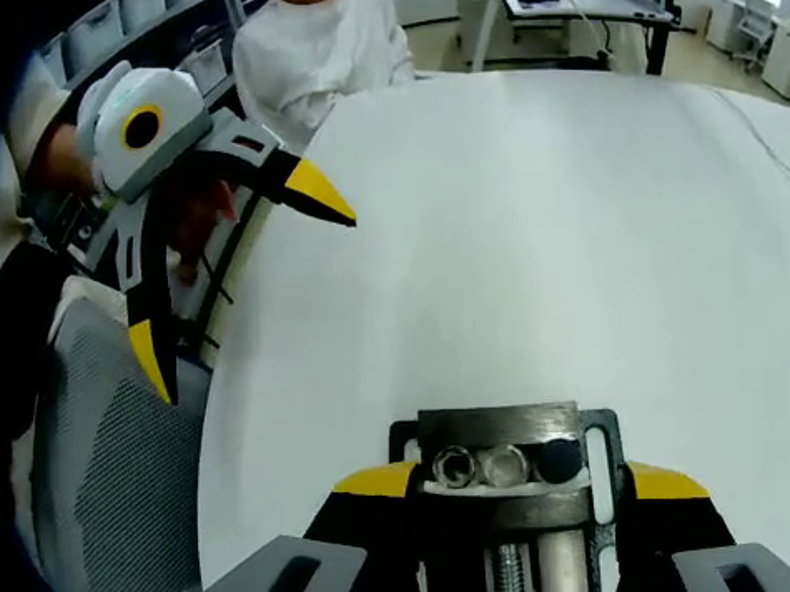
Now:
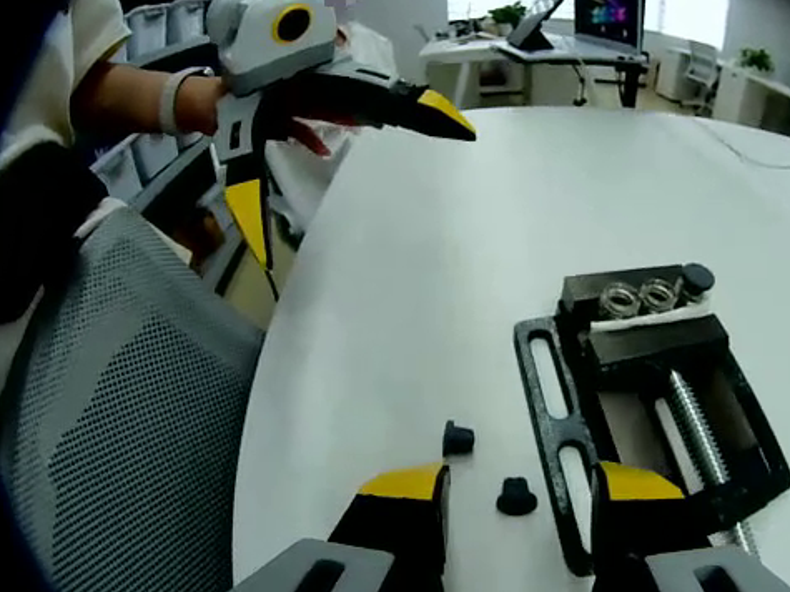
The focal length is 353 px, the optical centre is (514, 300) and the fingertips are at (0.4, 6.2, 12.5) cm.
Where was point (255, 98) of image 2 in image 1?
[142, 202]
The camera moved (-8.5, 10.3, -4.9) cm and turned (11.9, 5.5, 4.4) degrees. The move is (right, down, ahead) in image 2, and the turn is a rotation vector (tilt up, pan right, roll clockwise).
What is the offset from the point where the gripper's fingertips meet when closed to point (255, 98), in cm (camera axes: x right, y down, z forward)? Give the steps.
Match in image 1: (142, 202)
Lens distortion: too large to triangulate
Depth ≈ 14.5 cm
Right of the camera ≈ -15.8 cm
Down from the camera ≈ -12.3 cm
From the fingertips = (right, down, depth) - fingertips = (-15.8, -12.3, 14.5) - (0.4, 6.2, 12.5) = (-16.2, -18.5, 2.0) cm
If I closed now, would that point be between the fingertips? no
